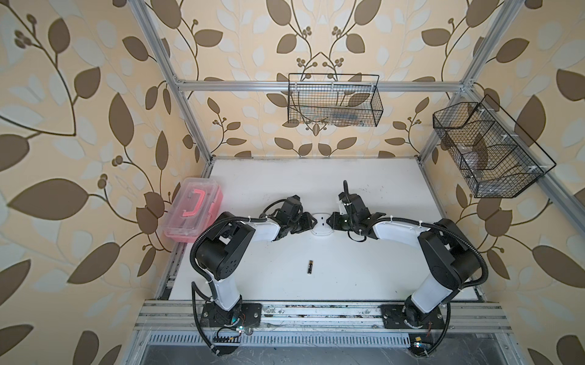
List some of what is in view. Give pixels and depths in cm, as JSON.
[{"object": "black gold AA battery", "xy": [310, 266], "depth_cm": 85.3}, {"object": "aluminium mounting rail", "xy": [152, 317], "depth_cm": 76.2}, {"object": "pink clear plastic box", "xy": [198, 201], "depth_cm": 91.2}]
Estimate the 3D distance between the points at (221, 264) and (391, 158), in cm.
105.8
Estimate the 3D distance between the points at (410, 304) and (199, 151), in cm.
114.9
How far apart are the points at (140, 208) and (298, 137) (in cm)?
73.2
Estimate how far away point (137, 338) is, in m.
0.720
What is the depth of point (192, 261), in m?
0.469
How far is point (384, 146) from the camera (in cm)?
119.9
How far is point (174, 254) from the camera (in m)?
0.946
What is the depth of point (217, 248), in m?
0.498
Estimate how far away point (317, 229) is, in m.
0.922
